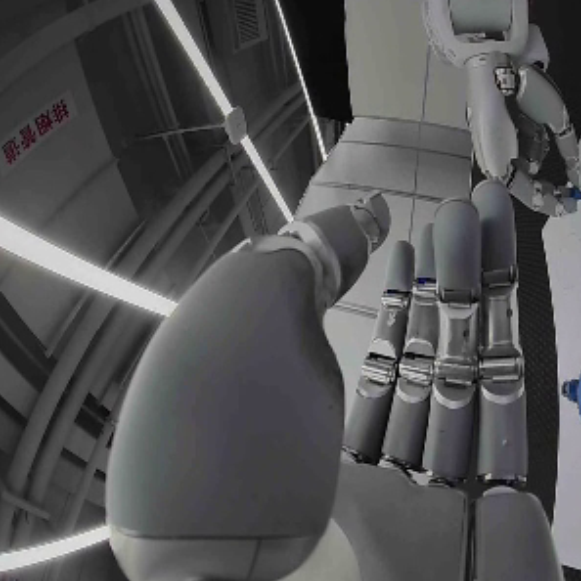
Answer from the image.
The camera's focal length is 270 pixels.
Operator: Check: the surface at [550, 392] nearer than 0.1 metres to camera? Reply YES or NO.
Robot: NO.
Operator: The surface at [286, 149] is how far from the camera, in m?
Robot: 4.38
Operator: Given 1.7 metres, is the surface at [261, 87] nearer the camera than that? Reply YES or NO.
Robot: NO.
